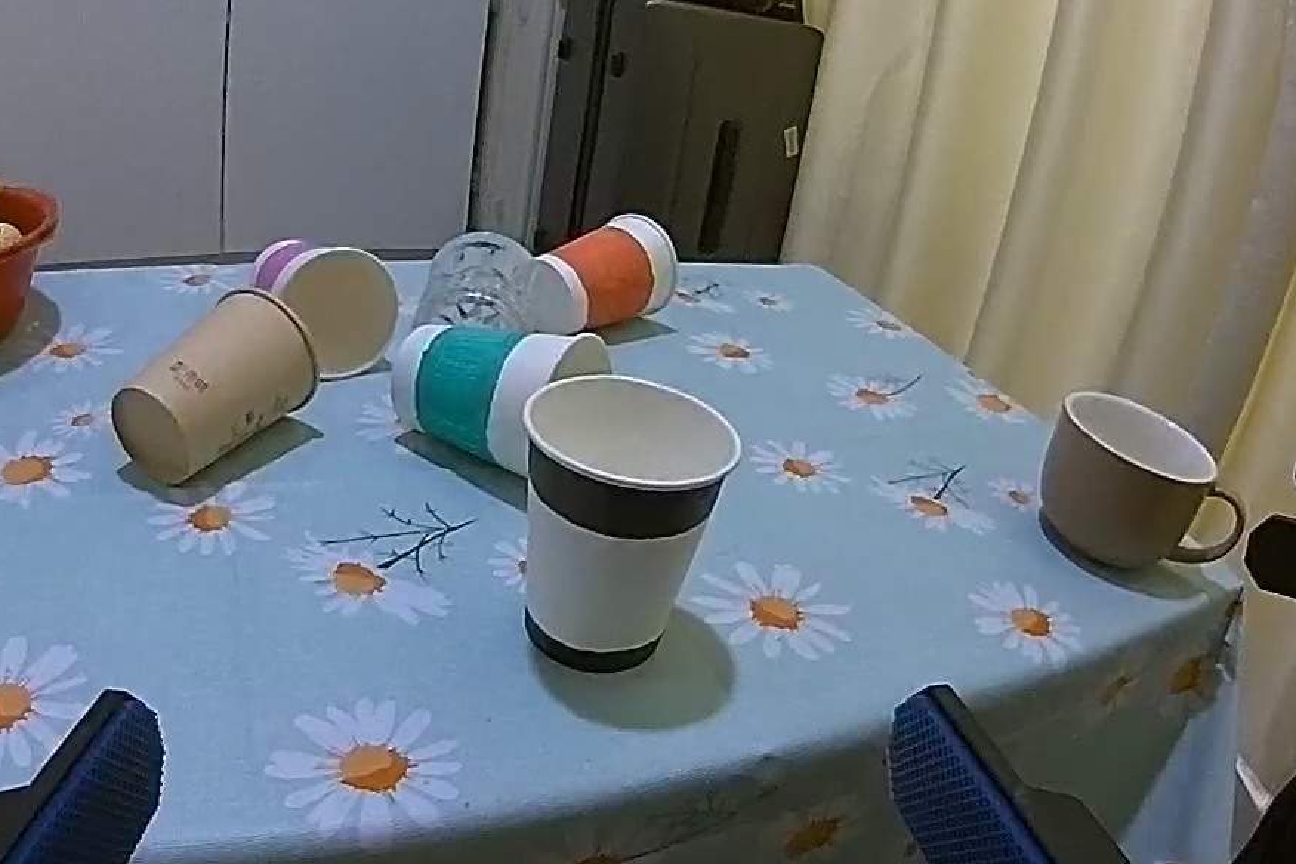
Any idea how wide the brown paper cup @ (234, 373) is? A rough figure will do. Answer: 2 in
Checking: how far is the orange-sleeved cup @ (604, 280) from my camera right now? A rough figure will do. Answer: 23 in
Tell me the distance between the beige mug @ (1122, 487) and the brown paper cup @ (234, 373). A rough figure will do. Answer: 17 in
